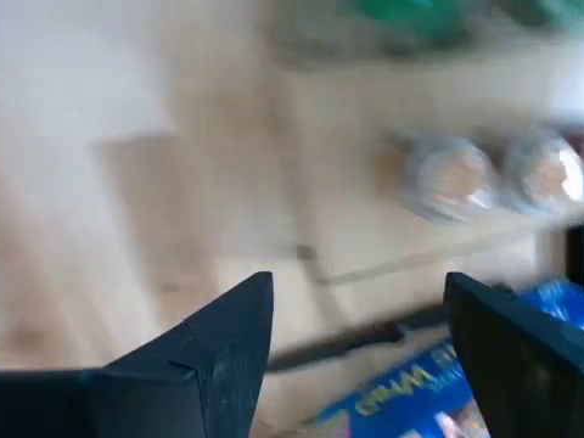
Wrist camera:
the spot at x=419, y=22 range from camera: 0.23 metres
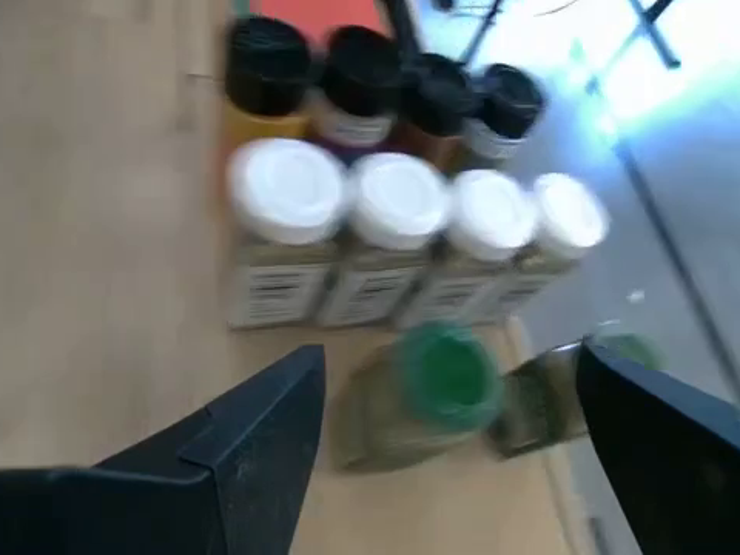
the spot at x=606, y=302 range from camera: 1.54 metres
